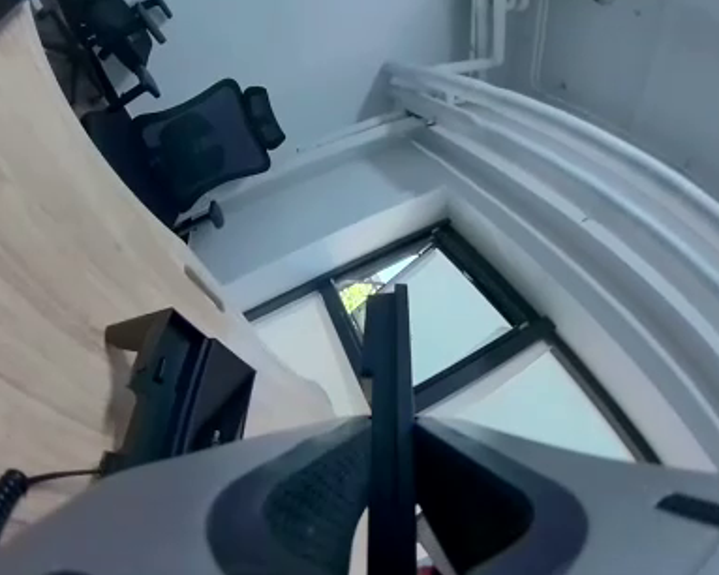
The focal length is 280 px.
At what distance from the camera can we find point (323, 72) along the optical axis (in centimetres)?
170.4

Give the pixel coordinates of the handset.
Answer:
(387, 463)

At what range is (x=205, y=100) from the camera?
110.0 centimetres

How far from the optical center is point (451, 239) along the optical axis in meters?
1.618

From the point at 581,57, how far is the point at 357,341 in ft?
8.326

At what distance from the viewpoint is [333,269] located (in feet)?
5.329

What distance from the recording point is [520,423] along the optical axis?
101.6 cm

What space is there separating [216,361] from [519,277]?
136.6 centimetres

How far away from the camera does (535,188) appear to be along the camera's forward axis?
117.3 cm

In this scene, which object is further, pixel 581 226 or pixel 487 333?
pixel 487 333

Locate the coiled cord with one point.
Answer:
(2,500)

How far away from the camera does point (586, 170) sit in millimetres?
884

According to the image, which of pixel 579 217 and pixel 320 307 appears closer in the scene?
pixel 579 217

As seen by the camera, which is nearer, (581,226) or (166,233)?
(166,233)

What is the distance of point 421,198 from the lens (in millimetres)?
1507

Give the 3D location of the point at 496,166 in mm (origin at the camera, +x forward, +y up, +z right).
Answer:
(1356, 661, 734)

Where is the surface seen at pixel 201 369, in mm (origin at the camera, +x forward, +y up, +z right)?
(211, -65, -126)

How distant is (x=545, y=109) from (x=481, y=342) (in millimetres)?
1116

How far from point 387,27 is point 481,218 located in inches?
62.92
